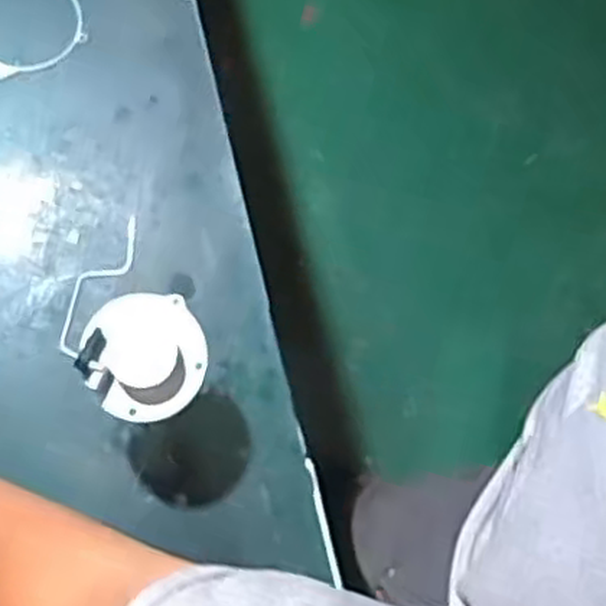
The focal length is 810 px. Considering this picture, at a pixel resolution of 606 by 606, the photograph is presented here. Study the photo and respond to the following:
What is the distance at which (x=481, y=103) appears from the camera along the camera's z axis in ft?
5.446

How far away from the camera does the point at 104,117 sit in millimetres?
772

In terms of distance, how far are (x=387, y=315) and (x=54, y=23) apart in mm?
914

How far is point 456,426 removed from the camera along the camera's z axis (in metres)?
1.500

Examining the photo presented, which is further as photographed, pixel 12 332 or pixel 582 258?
pixel 582 258

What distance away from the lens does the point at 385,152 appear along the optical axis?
1613mm

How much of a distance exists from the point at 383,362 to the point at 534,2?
873mm

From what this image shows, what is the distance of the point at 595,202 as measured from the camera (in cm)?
163.3

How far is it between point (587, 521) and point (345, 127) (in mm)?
1434

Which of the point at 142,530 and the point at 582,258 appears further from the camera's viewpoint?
the point at 582,258

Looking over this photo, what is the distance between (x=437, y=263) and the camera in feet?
5.194

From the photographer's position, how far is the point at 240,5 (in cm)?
161.7

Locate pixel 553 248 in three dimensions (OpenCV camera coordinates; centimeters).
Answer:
(47.4, -11.0, 160.2)

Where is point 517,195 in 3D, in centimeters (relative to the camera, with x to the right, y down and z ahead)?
(41.5, -21.7, 162.4)

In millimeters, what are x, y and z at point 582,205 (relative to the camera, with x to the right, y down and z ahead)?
(538, -197, 1627)

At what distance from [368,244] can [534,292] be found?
0.324 m

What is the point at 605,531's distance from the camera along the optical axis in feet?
0.740

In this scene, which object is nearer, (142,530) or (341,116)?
(142,530)

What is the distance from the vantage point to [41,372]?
693mm

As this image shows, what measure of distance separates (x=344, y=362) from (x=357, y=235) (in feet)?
0.831

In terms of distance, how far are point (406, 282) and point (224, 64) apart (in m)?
0.559
